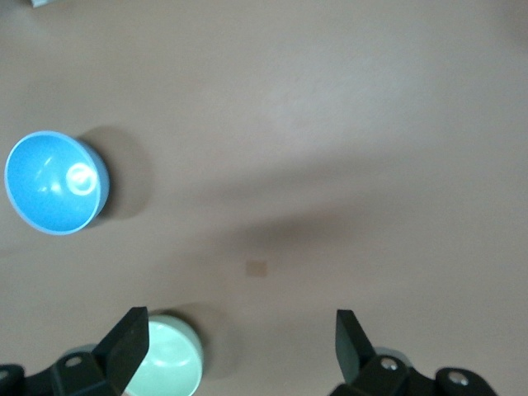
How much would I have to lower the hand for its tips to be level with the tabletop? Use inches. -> roughly 11.0 inches
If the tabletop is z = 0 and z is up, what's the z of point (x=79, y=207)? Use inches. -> roughly 0.7 inches
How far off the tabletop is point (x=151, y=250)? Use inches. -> roughly 0.0 inches
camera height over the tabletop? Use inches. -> roughly 16.7 inches
